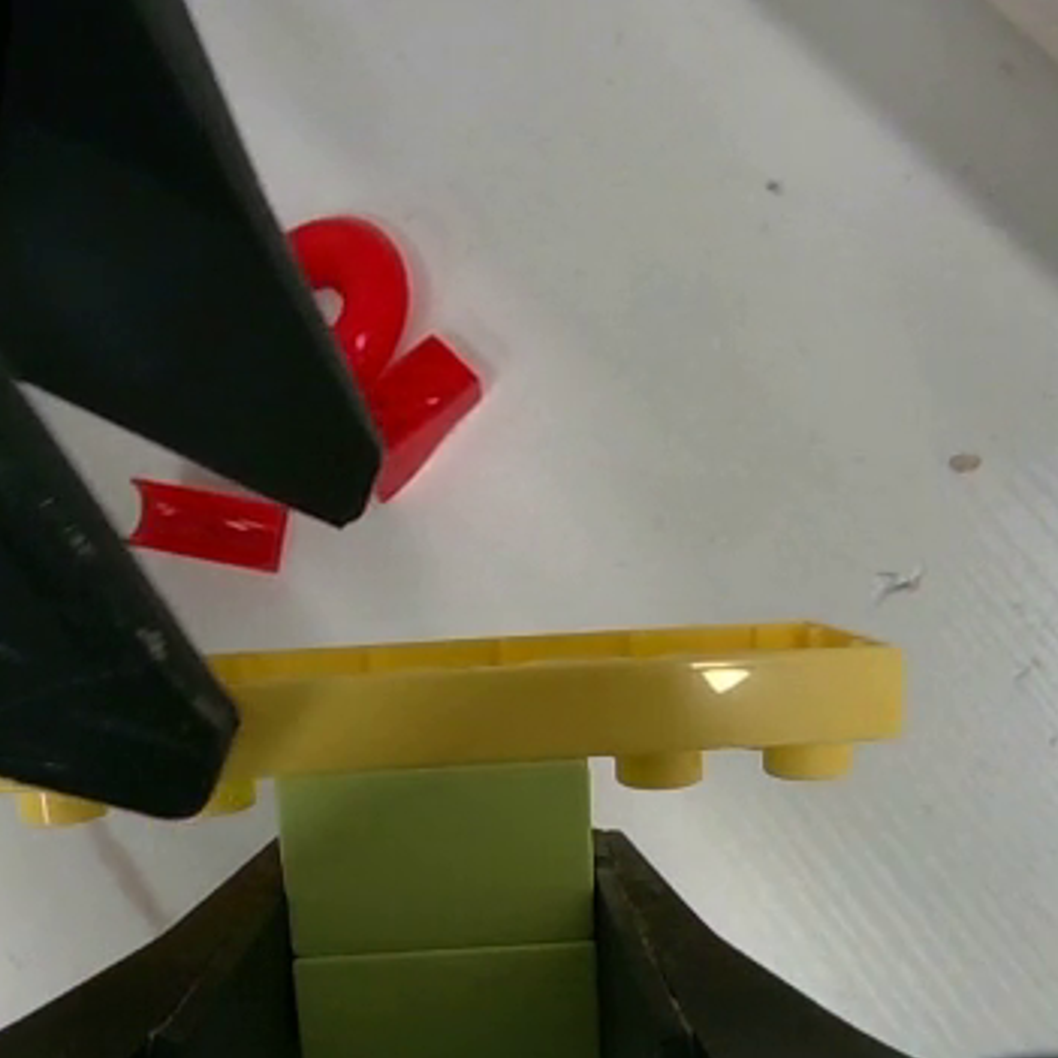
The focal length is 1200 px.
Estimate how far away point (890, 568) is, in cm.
24.0
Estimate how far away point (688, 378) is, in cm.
25.2
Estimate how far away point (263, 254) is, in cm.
14.1
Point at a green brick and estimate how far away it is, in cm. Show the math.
Pixel: (447, 860)
Edge pixels: (284, 868), (588, 851)
Size in pixels = √((588 - 284)² + (868 - 851)²) = 304 px
Physical size ≈ 3.1 cm
Distance from the camera = focal length · physical size / size in pixels = 1200 · 3.1 / 304 = 12.2 cm
